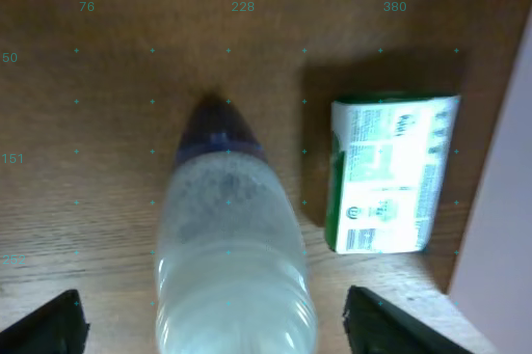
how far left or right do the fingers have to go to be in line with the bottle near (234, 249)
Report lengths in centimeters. right 0.5 centimeters
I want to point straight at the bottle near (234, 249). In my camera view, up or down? up
